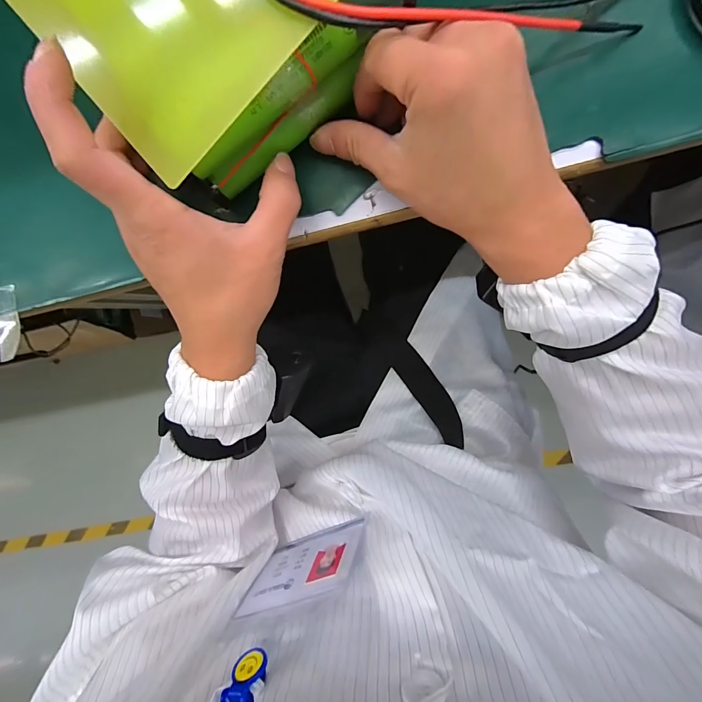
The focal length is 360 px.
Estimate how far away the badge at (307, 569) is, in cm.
25.7
